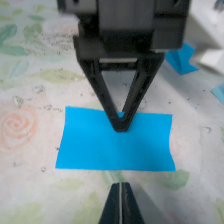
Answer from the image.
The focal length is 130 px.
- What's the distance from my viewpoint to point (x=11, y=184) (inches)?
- 4in
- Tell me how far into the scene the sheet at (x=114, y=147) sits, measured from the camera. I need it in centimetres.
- 13cm
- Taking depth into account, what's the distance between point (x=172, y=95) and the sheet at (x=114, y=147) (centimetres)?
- 12cm
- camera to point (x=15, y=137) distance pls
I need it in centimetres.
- 12cm
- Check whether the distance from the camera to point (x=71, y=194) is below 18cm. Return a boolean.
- true
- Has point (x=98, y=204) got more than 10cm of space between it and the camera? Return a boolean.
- false
